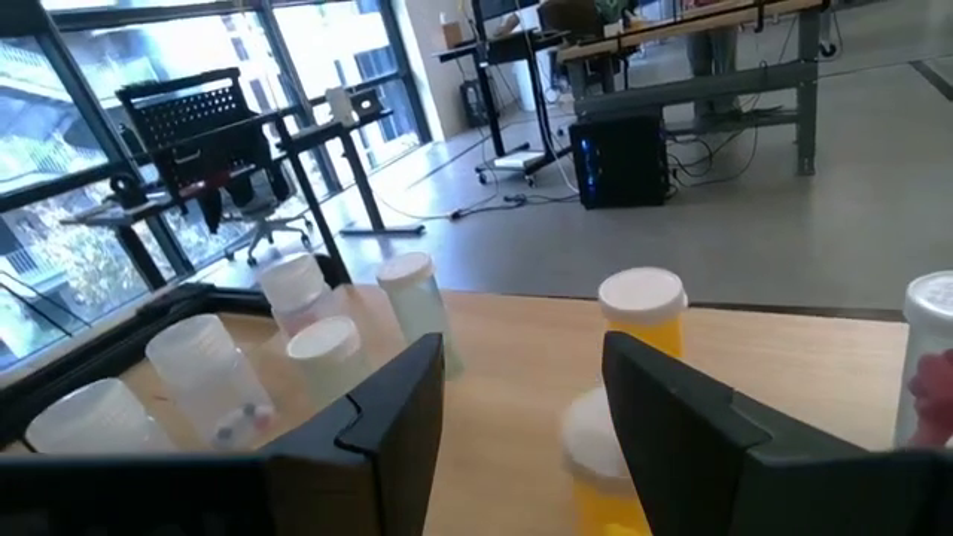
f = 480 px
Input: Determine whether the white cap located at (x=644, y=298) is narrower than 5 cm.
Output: yes
